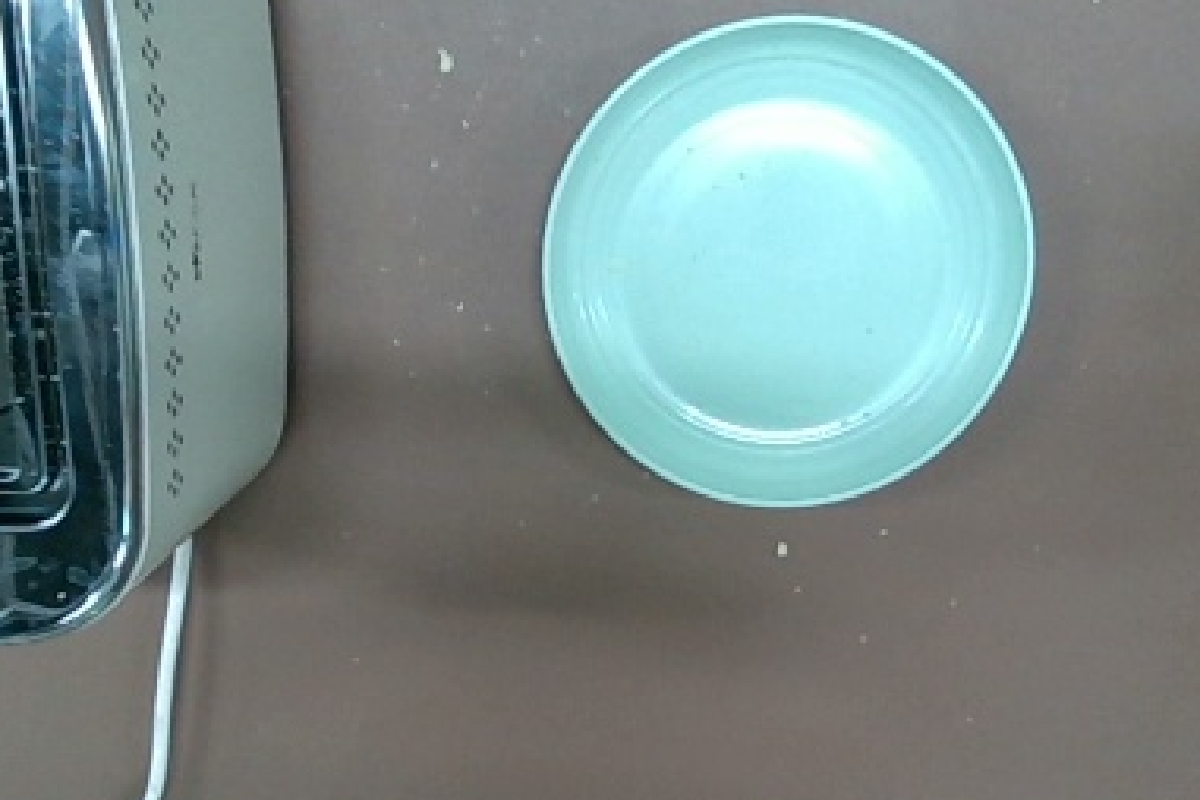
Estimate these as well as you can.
### In image coordinates, is the toaster located right or left of the plate at x=788, y=240?
left

### Is the plate at x=788, y=240 less than 140 mm wide from edge to edge? (yes/no)
No

### To head to the plate at x=788, y=240, should the toaster move down or up in the image?
down

